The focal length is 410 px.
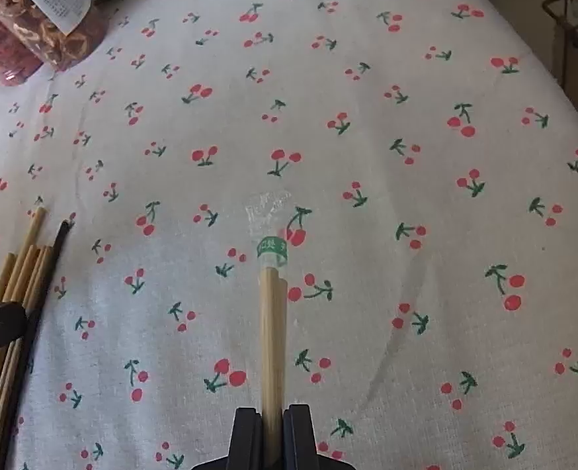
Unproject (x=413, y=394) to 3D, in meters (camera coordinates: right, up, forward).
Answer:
(0.043, -0.054, 0.156)

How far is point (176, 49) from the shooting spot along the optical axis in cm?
28.4

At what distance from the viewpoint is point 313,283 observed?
0.188 m

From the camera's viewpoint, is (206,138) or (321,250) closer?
(321,250)

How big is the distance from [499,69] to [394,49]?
0.054 metres

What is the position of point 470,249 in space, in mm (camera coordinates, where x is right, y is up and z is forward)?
(67, -4, 173)

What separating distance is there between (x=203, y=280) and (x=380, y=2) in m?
0.180

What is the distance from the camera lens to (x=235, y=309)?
0.194 meters

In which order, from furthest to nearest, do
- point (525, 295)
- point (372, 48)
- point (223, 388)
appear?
point (372, 48)
point (223, 388)
point (525, 295)

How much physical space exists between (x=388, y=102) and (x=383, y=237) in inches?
2.70

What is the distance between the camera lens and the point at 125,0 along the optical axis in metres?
0.337

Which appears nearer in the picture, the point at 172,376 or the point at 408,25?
the point at 172,376

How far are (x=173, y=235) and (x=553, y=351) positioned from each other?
0.165 metres

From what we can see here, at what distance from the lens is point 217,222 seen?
21.6 cm

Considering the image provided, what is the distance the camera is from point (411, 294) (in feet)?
0.568

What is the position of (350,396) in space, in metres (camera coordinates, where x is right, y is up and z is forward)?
(0.022, -0.056, 0.163)

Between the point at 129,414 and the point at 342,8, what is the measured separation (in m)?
0.236

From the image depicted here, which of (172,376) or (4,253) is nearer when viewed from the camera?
(172,376)

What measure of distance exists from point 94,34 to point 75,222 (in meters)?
0.157

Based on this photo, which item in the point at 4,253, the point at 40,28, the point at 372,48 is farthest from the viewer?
the point at 40,28

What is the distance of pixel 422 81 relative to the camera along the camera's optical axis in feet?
0.709

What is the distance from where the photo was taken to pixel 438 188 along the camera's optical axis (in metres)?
0.189

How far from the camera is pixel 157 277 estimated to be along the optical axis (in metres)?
0.213
